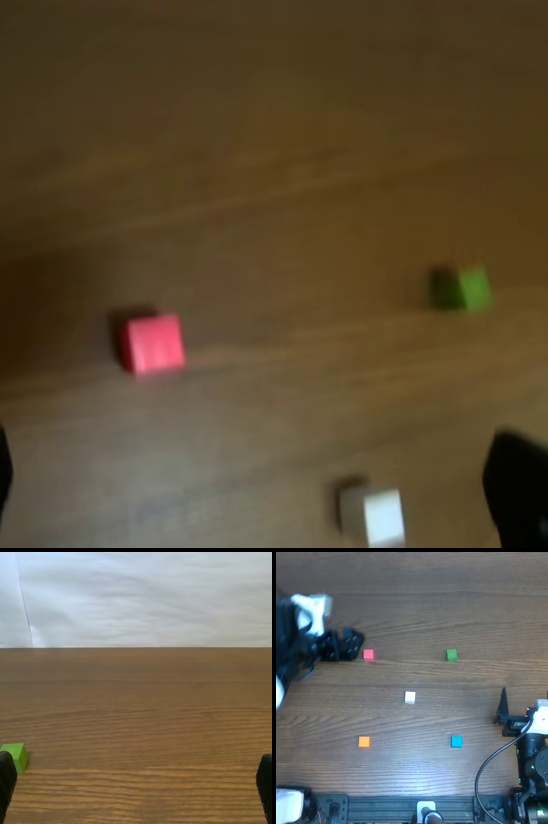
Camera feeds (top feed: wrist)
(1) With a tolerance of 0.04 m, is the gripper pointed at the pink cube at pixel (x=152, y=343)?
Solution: no
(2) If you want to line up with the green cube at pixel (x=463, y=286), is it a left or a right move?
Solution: right
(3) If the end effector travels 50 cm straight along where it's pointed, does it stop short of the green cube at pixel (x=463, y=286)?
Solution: no
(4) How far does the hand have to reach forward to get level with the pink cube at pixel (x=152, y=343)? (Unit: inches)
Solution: 5.3 in
